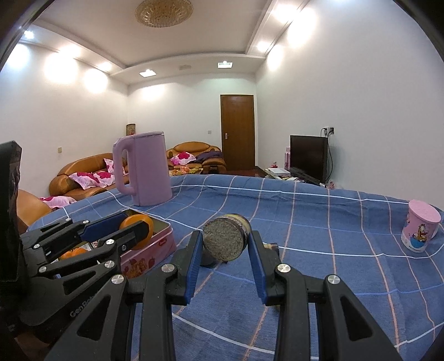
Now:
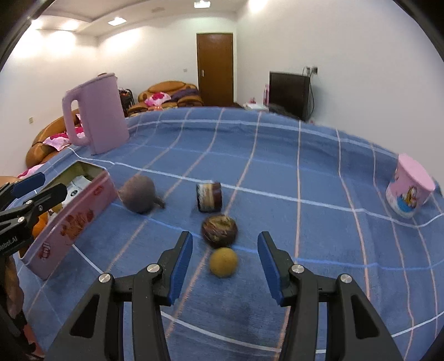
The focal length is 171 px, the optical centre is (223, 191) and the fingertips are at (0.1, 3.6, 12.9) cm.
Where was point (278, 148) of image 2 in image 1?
[312, 213]
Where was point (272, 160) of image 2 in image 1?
[308, 224]
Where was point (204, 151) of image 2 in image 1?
[251, 217]
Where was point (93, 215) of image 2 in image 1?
[154, 263]
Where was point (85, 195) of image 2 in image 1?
[151, 244]
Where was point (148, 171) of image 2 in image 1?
[204, 231]
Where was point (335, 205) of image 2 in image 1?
[360, 254]
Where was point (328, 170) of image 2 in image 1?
[353, 227]
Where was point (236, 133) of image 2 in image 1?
[276, 201]
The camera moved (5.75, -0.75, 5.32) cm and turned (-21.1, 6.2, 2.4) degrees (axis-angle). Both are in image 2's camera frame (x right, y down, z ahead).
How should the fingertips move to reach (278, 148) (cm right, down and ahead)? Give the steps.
Match in image 1: (312, 213)
Lens distortion: too large to triangulate
Estimated depth ~ 31.6 cm
Right of the camera ~ 10.8 cm
Down from the camera ~ -8.3 cm
Offset = (right, down, depth) - fingertips = (10.8, -8.3, 31.6) - (0.1, 3.6, 12.9) = (10.7, -11.9, 18.7) cm
Between the fingers? no
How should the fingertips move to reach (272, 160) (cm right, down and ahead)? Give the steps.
Match in image 1: (308, 224)
Lens distortion: too large to triangulate
Estimated depth ~ 30.3 cm
Right of the camera ~ 8.9 cm
Down from the camera ~ -5.7 cm
Offset = (right, down, depth) - fingertips = (8.9, -5.7, 30.3) - (0.1, 3.6, 12.9) = (8.8, -9.3, 17.4) cm
Between the fingers? no
